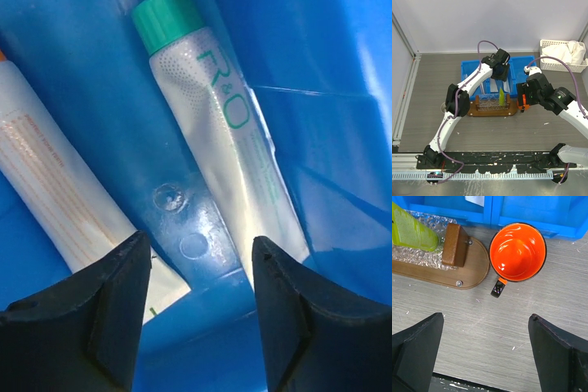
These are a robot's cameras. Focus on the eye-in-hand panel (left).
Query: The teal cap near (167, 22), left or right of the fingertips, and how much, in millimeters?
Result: left 13 millimeters
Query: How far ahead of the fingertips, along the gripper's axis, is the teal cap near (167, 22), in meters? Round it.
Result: 0.07 meters
